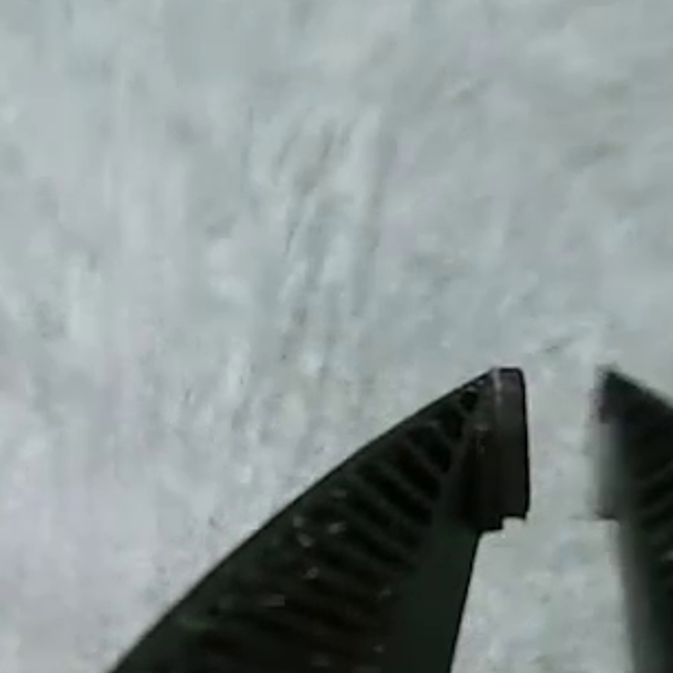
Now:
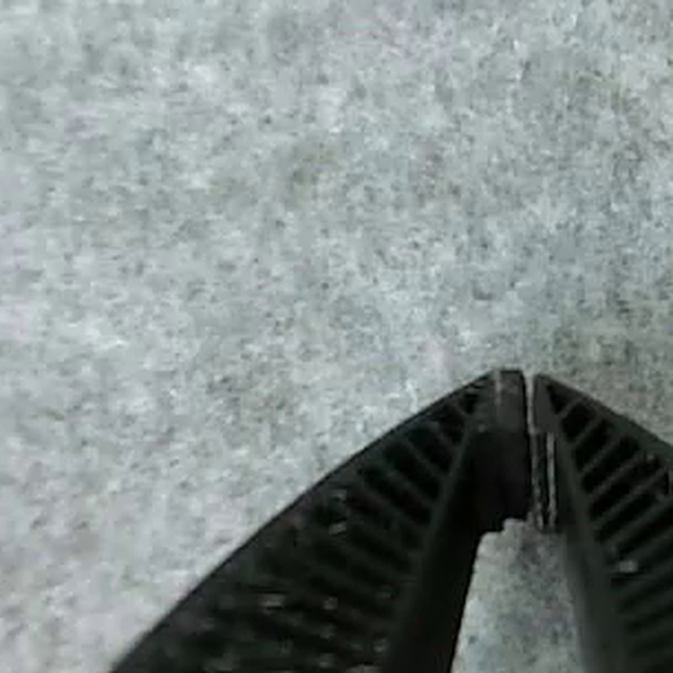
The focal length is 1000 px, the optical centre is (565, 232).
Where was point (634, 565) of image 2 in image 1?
on the gripper
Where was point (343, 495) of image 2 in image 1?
on the gripper
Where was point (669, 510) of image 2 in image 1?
on the gripper
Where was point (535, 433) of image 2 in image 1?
on the gripper
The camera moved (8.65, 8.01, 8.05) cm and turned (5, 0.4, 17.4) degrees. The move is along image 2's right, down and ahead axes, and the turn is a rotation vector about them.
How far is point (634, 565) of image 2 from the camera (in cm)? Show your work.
Match in image 1: it moves with the camera, so can't triangulate
Estimated depth: about 9.1 cm
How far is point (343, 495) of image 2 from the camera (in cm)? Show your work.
Match in image 1: it moves with the camera, so can't triangulate
Estimated depth: about 10.2 cm
